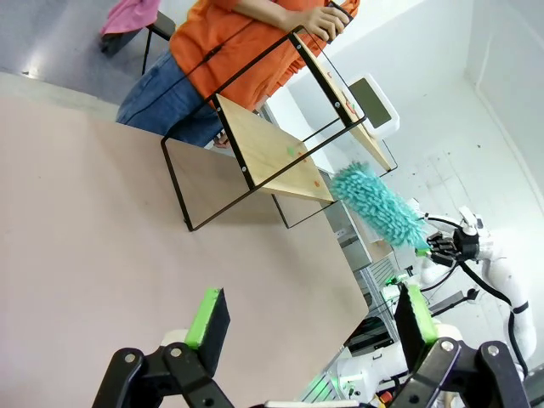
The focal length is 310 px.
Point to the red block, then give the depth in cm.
not in the image

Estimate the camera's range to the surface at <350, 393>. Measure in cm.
89.8

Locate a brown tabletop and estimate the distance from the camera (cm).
<102, 213>, 40.5 cm

